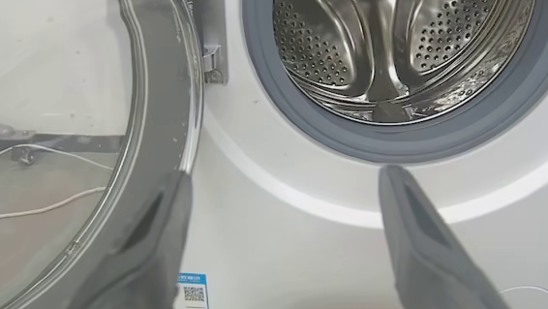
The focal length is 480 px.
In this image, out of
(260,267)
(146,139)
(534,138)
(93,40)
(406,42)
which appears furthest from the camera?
(406,42)

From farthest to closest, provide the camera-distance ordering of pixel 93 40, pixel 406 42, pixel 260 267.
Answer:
pixel 406 42 → pixel 260 267 → pixel 93 40

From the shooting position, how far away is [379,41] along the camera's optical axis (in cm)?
85.5

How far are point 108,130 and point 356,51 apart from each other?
0.596 meters

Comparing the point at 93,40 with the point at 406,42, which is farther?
the point at 406,42

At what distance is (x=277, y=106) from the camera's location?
1.759 ft

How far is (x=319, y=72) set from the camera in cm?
88.3

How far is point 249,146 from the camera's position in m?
0.558

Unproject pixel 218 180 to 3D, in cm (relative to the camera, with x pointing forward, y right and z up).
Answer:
(56.1, -6.6, -3.1)

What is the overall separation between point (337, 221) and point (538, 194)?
23.8cm

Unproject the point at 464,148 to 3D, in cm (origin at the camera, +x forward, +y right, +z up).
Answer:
(53.5, 21.8, 0.7)

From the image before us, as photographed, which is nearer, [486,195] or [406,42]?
[486,195]

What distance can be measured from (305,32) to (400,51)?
0.570 feet

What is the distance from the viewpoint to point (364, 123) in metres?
0.555

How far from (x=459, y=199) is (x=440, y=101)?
0.122m

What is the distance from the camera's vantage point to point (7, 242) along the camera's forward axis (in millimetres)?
332

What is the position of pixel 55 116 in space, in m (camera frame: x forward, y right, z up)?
(0.337, -0.151, 0.026)

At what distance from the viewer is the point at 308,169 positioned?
565mm

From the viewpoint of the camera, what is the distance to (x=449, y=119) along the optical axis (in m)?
0.543

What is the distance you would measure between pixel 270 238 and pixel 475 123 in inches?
11.06

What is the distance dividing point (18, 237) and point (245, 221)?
0.944 feet

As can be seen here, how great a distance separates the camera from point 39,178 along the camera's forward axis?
1.125 feet

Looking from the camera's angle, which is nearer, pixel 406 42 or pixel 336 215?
pixel 336 215
